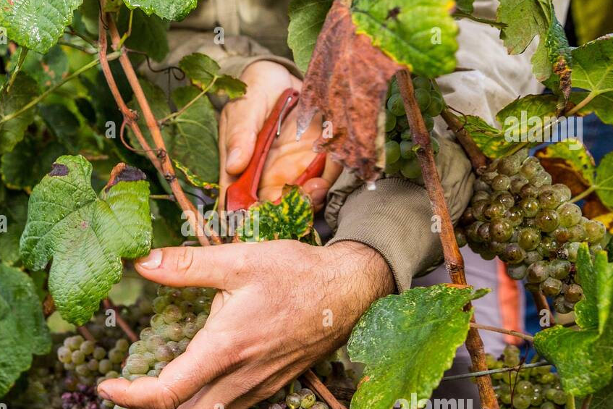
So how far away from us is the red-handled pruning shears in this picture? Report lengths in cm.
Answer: That's 69.5cm.
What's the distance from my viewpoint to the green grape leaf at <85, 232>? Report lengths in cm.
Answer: It's roughly 61.4cm from the lens.
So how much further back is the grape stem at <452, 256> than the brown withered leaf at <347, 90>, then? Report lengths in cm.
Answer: Looks like 8.0cm.
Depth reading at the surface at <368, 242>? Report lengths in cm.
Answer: 60.5cm from the camera.
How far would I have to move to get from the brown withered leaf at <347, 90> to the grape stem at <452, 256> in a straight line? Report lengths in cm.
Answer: Around 12.9cm.
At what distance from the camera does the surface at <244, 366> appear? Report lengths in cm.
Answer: Estimated at 58.0cm.
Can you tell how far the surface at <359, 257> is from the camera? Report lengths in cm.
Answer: Estimated at 60.1cm.
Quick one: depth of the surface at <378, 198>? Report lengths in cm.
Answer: Estimated at 63.1cm.
